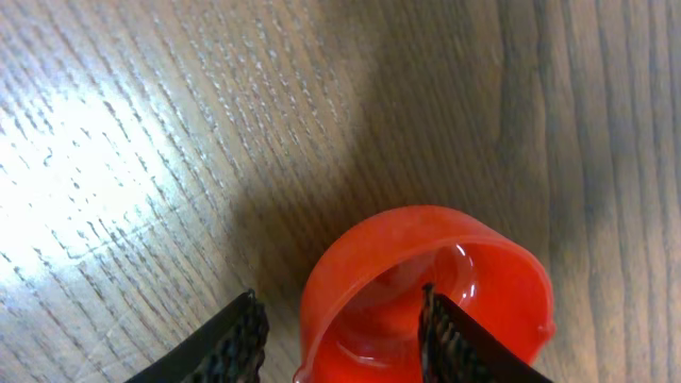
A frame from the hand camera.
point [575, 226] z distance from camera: 0.128 meters.
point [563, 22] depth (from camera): 0.106 meters.
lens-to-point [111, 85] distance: 0.081 meters.
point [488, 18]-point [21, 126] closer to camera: Point [21, 126].
